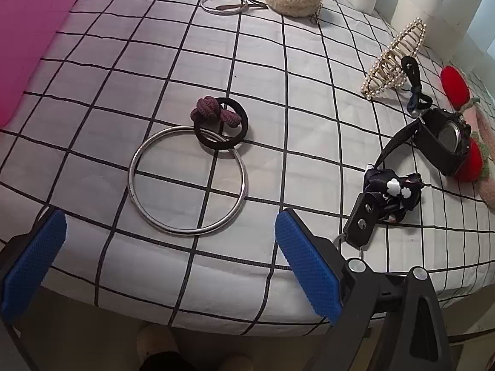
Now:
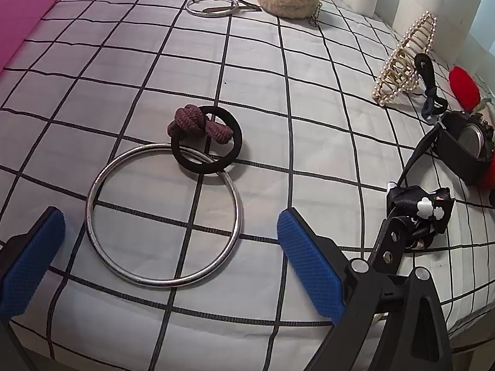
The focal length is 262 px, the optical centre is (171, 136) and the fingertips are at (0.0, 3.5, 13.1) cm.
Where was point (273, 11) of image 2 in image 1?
[278, 10]
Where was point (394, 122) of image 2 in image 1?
[379, 114]
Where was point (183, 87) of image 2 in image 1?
[201, 79]
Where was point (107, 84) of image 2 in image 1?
[137, 75]
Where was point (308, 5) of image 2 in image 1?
[310, 6]
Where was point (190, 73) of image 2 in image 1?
[206, 67]
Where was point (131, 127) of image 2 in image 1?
[160, 113]
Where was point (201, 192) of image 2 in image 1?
[216, 164]
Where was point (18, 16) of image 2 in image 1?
[47, 9]
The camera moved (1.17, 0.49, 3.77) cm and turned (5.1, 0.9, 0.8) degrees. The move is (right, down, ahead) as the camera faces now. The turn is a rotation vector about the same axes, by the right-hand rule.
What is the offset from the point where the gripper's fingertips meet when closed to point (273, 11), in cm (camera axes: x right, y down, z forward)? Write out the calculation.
Match in image 1: (278, 10)
Lens distortion: too large to triangulate
Depth ~ 22.1 cm
Right of the camera ~ 10.0 cm
Down from the camera ~ -12.2 cm
From the fingertips = (right, down, depth) - fingertips = (10.0, -12.2, 22.1) - (0.0, 3.5, 13.1) = (10.0, -15.7, 9.0) cm
Between the fingers? no
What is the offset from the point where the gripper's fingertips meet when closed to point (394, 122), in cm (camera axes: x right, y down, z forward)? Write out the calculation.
Match in image 1: (379, 114)
Lens distortion: too large to triangulate
Depth ~ 14.9 cm
Right of the camera ~ 17.6 cm
Down from the camera ~ -1.1 cm
From the fingertips = (right, down, depth) - fingertips = (17.6, -1.1, 14.9) - (0.0, 3.5, 13.1) = (17.6, -4.6, 1.8) cm
Between the fingers? no
